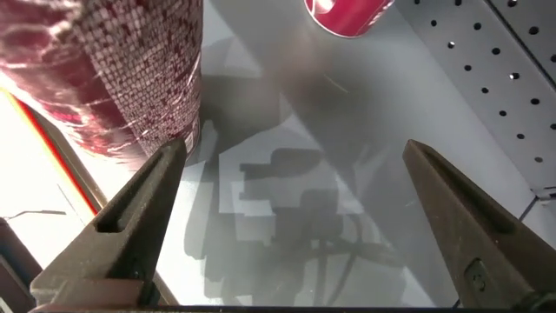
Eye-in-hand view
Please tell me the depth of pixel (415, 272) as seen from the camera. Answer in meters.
Looks like 0.205 m.
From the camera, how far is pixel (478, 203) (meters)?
Close to 0.083 m.
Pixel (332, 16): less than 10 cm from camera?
No
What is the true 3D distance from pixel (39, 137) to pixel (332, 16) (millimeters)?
Estimated: 226 mm.
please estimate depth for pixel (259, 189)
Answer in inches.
Maybe 7.5 in.
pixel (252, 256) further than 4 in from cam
Yes
